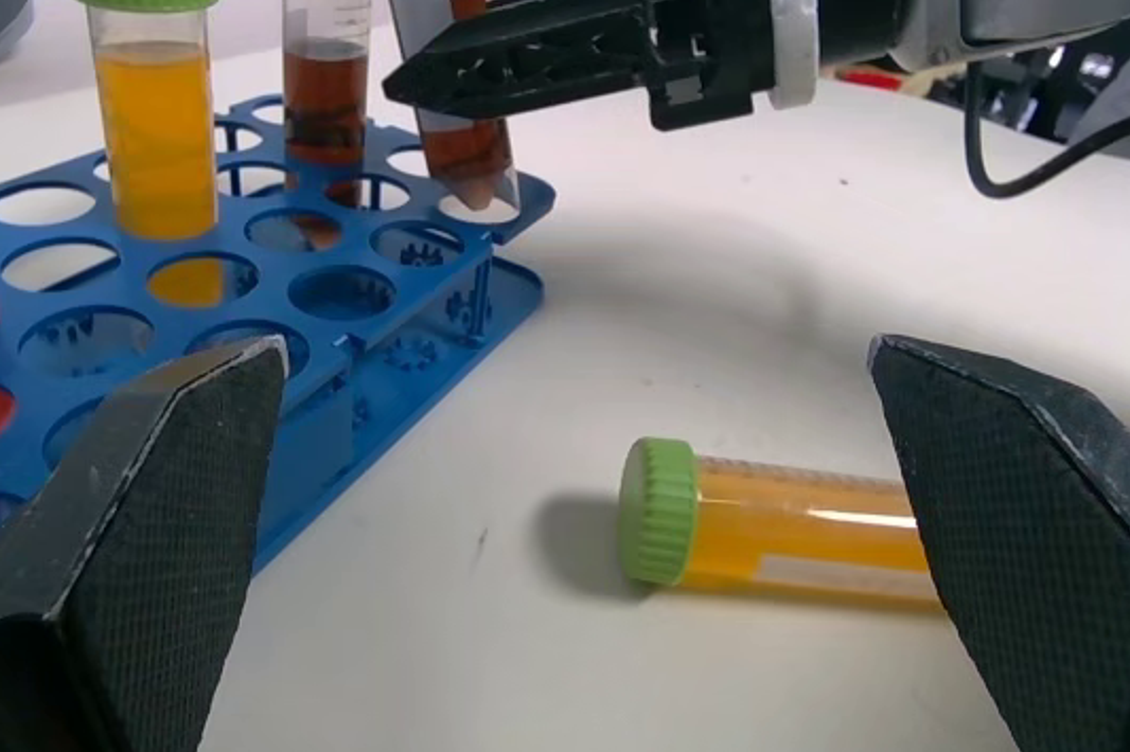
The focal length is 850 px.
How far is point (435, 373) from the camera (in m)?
0.259
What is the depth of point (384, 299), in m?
0.227
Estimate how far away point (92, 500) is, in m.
0.062
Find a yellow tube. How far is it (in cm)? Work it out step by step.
Position in the image: (707, 524)
Opposite edges: (772, 591), (792, 468)
Size in the image = √((792 − 772)² + (591 − 468)²) = 125 px
Physical size ≈ 3.0 cm
Depth = focal length × physical size ÷ size in the image = 850 × 3.0 ÷ 125 = 20.4 cm
